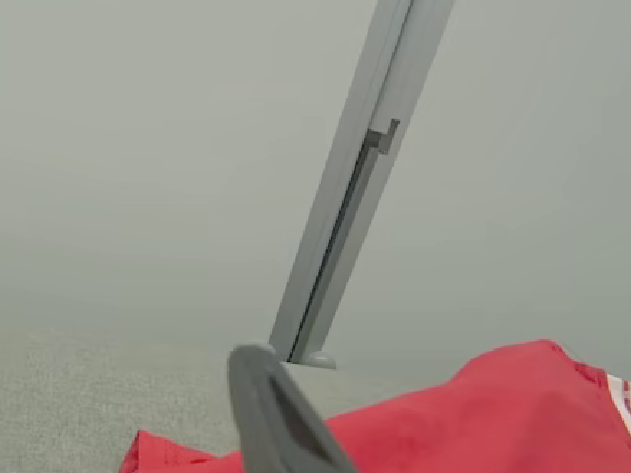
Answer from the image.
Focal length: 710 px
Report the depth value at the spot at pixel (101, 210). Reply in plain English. 70.4cm, roughly.
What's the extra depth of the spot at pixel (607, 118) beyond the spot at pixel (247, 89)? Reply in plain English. That's about 10.6cm.
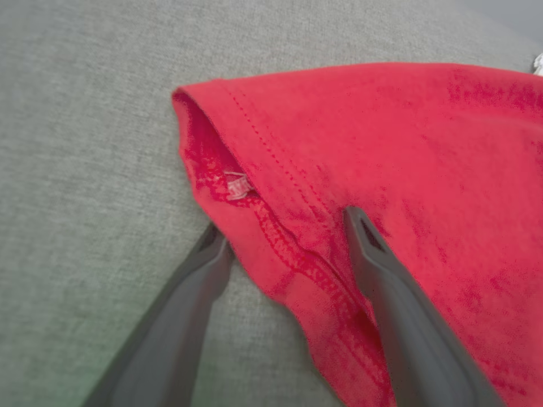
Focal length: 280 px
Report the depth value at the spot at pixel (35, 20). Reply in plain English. 11.5cm, roughly.
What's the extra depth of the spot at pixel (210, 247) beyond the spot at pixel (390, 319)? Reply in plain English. That's about 2.0cm.
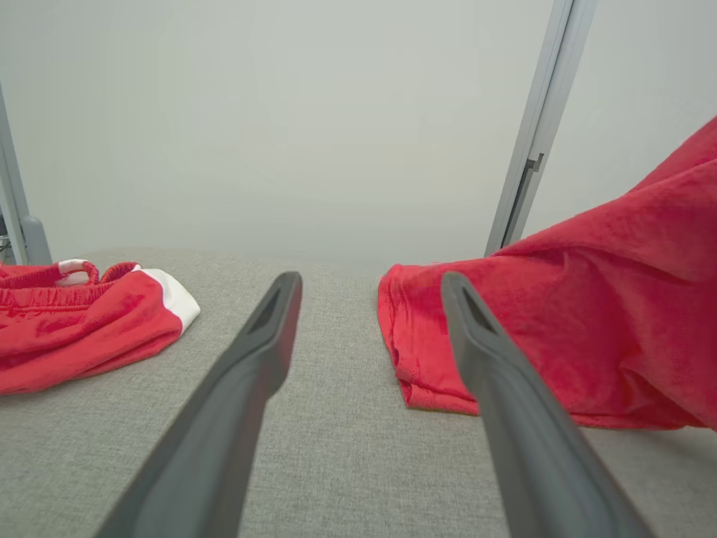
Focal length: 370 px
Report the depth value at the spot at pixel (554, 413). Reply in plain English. 6.3cm, roughly.
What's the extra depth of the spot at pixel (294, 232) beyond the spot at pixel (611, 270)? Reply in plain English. That's about 54.3cm.
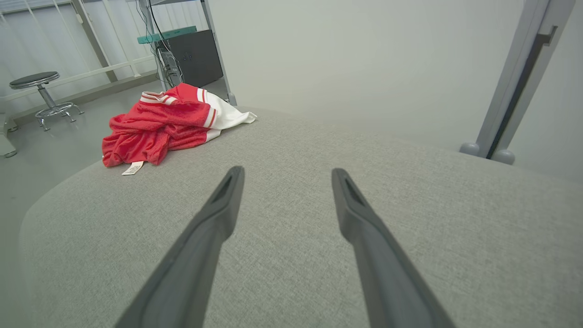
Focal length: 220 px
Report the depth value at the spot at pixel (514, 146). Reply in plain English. 48.7cm, roughly.
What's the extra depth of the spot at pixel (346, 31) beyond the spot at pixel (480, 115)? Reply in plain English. That's about 10.6cm.
